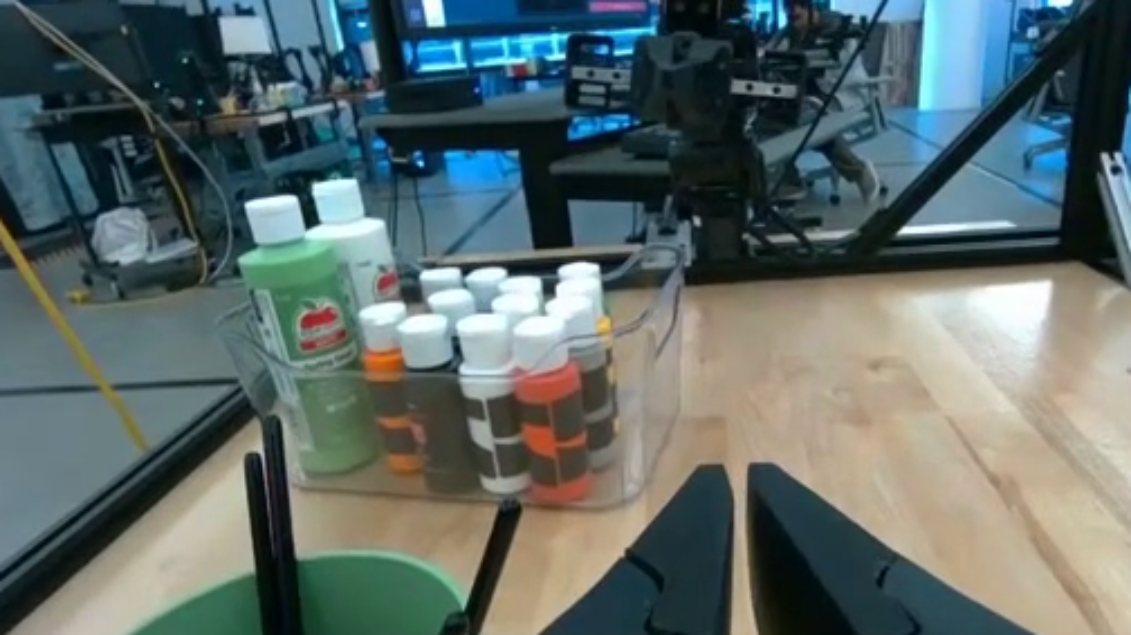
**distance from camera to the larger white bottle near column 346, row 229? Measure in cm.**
roughly 44.5 cm

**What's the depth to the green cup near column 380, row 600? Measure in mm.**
roughly 173 mm

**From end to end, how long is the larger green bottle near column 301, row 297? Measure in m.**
roughly 0.157 m

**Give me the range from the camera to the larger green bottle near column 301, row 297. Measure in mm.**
roughly 400 mm

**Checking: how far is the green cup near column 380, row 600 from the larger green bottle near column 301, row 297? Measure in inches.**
roughly 11.0 in

